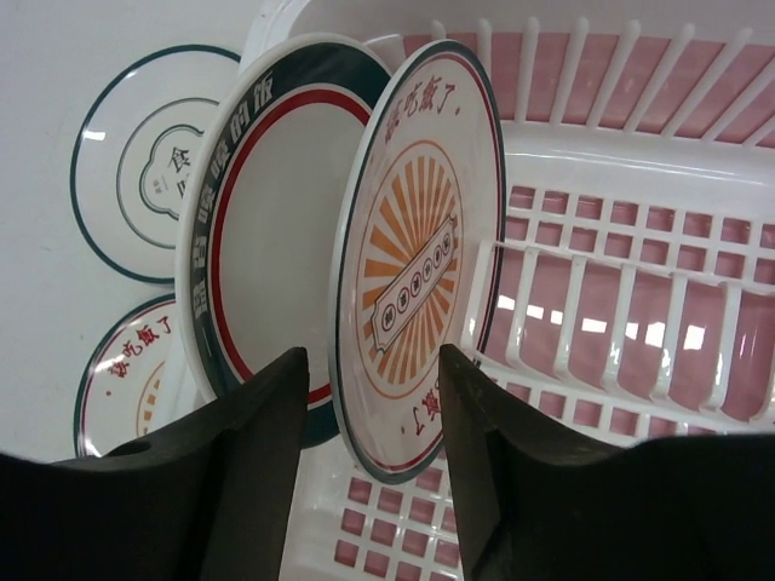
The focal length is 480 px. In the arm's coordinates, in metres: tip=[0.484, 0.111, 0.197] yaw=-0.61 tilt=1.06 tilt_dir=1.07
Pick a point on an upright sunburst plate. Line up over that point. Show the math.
Upright sunburst plate: at (418, 242)
Spot straight below the gripper: (406, 362)
Error right in the image ≈ 0.007 m
Error up in the image ≈ 0.050 m
Image right, in the arm's axes = (cos(yaw), sin(yaw)) = (cos(-0.61), sin(-0.61)) = (0.820, -0.573)
Image up, in the arm's axes = (-sin(yaw), cos(yaw)) = (0.573, 0.820)
Move = error right × image right + error up × image up = 0.007 × (0.820, -0.573) + 0.050 × (0.573, 0.820) = (0.034, 0.037) m
Target = tip + move = (0.484, 0.111) + (0.034, 0.037) = (0.518, 0.148) m
Distance to move = √(0.034² + 0.037²) = 0.050 m
Lined up to begin with (within 0.02 m)? 0.050 ≥ 0.02, so no
